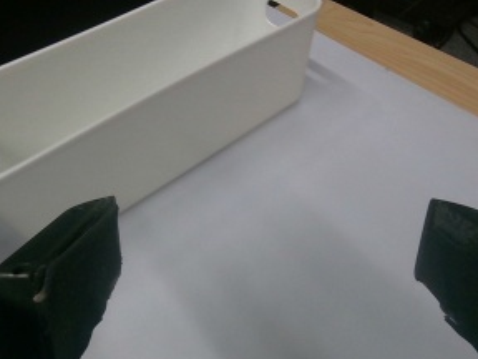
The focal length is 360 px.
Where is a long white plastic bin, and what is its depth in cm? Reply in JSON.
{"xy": [103, 142], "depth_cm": 21.9}
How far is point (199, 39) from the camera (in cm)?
33.4
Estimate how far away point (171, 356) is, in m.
0.221
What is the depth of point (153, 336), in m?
0.229
